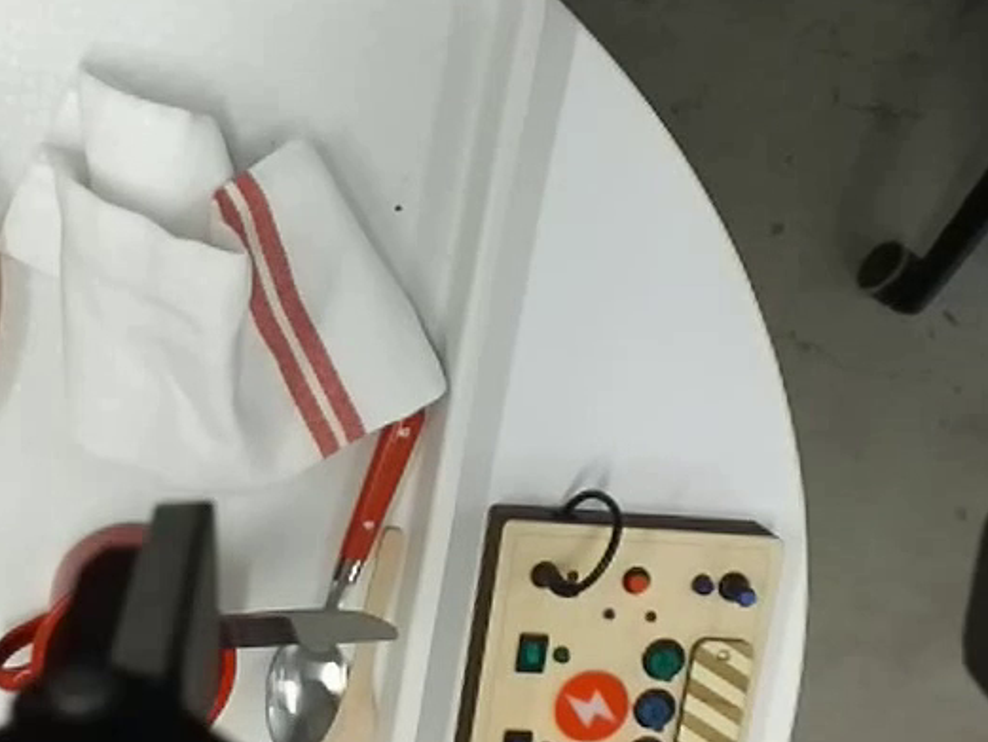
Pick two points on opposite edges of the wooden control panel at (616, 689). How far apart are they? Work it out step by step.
Physical size ≈ 15.0 cm
Endpoints: (470, 666), (752, 712)
Size in pixels = √((752 - 470)² + (712 - 666)²) = 286 px
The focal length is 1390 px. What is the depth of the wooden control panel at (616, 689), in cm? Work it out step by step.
Distance from the camera = focal length × physical size / size in pixels = 1390 × 15.0 / 286 = 72.9 cm
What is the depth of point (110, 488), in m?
0.681
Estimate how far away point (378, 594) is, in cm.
70.1
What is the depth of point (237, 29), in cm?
63.4
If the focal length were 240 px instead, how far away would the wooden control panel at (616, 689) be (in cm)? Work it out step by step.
Distance from the camera = focal length × physical size / size in pixels = 240 × 15.0 / 286 = 12.6 cm
